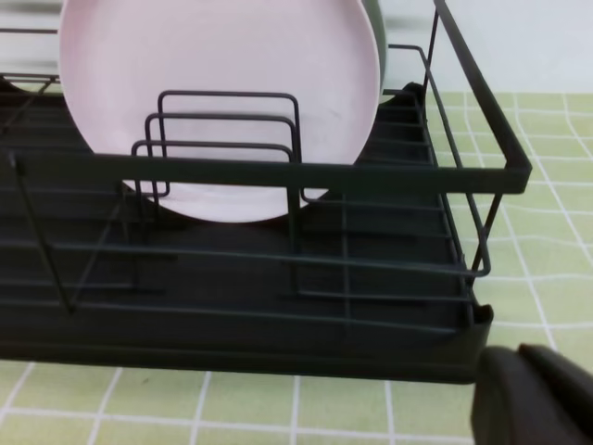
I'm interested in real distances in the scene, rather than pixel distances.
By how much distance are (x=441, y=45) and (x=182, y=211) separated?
340 mm

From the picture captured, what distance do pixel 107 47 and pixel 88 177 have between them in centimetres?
15.1

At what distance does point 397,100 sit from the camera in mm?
543

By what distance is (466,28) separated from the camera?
1.860 ft

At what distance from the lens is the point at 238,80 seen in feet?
1.257

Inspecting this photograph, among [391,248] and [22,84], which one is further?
[22,84]

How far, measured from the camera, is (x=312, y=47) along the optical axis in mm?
370

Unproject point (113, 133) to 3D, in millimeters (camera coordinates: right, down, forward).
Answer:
(-119, -73, 390)

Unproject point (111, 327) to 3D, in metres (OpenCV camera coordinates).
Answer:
(-0.099, 0.050, 0.321)

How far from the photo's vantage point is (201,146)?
1.294ft

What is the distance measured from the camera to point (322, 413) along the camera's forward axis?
11.80 inches

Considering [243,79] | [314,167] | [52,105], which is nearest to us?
[314,167]

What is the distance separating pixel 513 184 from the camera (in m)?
0.242

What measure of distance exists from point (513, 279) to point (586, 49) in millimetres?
329

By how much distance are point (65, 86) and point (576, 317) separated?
0.355 metres

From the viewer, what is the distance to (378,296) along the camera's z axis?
13.60 inches

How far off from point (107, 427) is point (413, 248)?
22.7cm

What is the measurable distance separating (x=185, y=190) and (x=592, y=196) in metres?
0.324

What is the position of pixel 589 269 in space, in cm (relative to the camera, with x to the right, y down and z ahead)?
(20.8, 2.1, 39.1)

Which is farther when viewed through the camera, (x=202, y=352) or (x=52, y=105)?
(x=52, y=105)

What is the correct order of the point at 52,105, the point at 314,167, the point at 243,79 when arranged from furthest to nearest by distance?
the point at 52,105 > the point at 243,79 > the point at 314,167

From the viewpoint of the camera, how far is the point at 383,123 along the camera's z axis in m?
0.513
